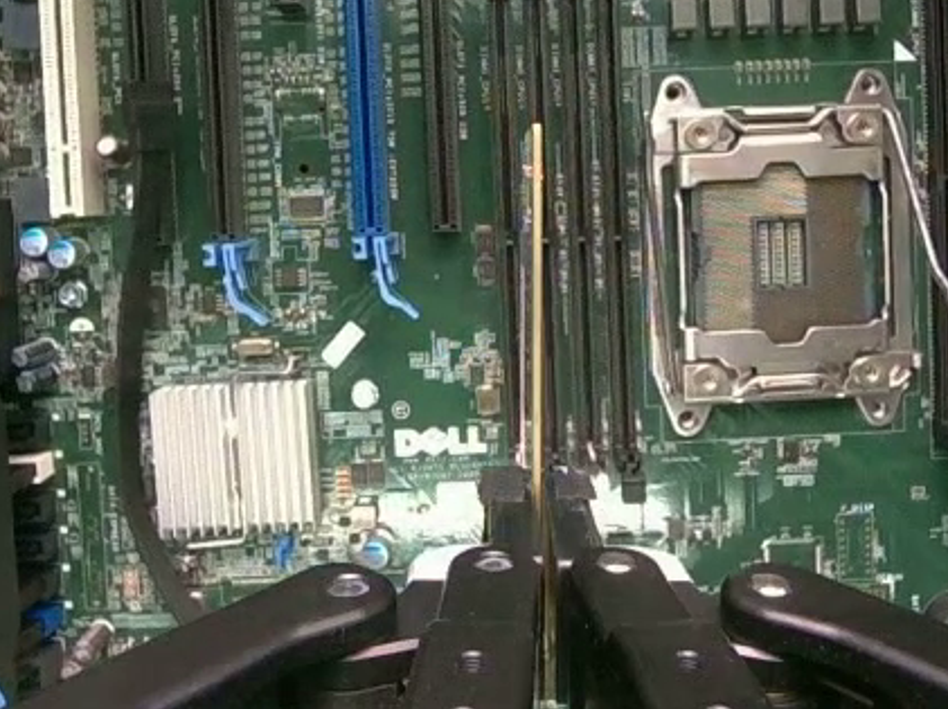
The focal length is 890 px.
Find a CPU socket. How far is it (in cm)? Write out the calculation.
Pixel: (777, 223)
Endpoints: (773, 108), (786, 399)
Span in the image = √((786 - 773)² + (399 - 108)²) = 291 px
True span ≈ 8.3 cm
Distance = focal length · true span / span in the image = 890 · 8.3 / 291 = 25.4 cm
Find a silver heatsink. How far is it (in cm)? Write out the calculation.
Pixel: (233, 444)
Endpoints: (154, 464), (314, 453)
Span in the image = √((314 - 154)² + (464 - 453)²) = 160 px
True span ≈ 4.5 cm
Distance = focal length · true span / span in the image = 890 · 4.5 / 160 = 25.0 cm
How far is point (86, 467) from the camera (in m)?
0.257
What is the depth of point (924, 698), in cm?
8.5
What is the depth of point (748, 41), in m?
0.254
